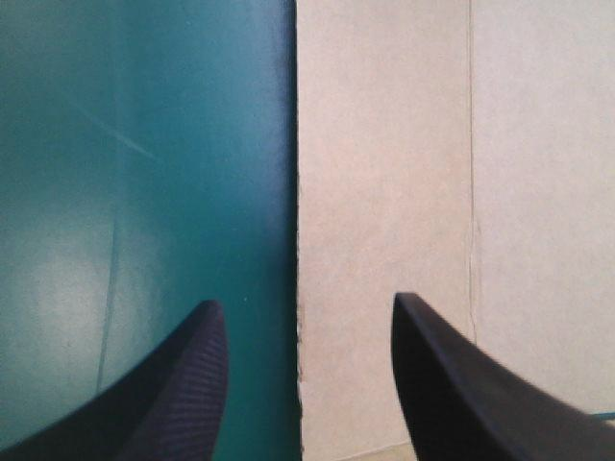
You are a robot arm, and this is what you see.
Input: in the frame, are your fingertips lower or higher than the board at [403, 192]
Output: lower
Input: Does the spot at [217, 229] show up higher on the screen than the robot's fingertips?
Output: yes
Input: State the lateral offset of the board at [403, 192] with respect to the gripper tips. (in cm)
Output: right 5.3
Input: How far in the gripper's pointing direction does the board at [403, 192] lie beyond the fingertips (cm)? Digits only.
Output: 14.1
